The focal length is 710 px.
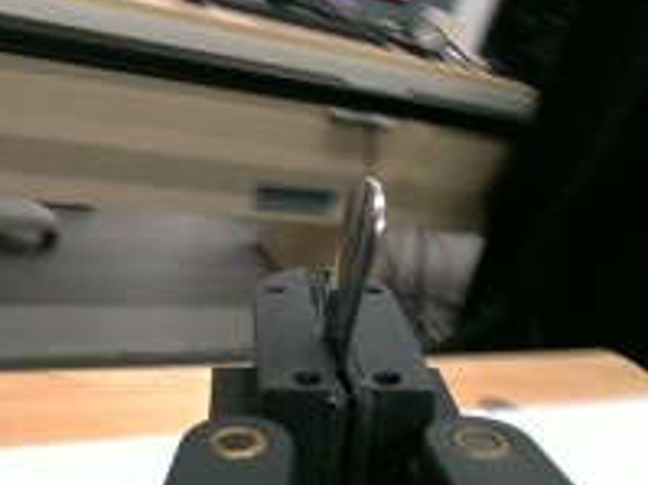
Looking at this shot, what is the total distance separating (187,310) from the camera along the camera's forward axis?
1768 millimetres

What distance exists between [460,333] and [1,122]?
1.104 metres

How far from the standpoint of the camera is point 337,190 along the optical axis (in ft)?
5.545

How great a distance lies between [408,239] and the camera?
1.965 meters

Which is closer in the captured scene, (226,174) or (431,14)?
(226,174)

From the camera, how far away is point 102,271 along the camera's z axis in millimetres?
1822

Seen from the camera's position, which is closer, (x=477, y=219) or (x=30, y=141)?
(x=30, y=141)

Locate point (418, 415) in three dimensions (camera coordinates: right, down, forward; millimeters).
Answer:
(10, 20, 81)

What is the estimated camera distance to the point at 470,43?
202.4 cm

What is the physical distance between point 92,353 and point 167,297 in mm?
351

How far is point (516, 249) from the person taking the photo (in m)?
1.694

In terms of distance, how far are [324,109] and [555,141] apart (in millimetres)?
485

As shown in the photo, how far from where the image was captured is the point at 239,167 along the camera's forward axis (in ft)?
5.033

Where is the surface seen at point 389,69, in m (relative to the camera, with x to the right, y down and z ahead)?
(0.117, -0.323, 1.375)

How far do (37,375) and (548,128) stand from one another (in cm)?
128.2

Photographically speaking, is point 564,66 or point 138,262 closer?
point 564,66

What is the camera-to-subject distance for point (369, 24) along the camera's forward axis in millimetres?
1920

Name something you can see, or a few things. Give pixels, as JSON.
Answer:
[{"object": "spoon handle", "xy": [359, 245]}]
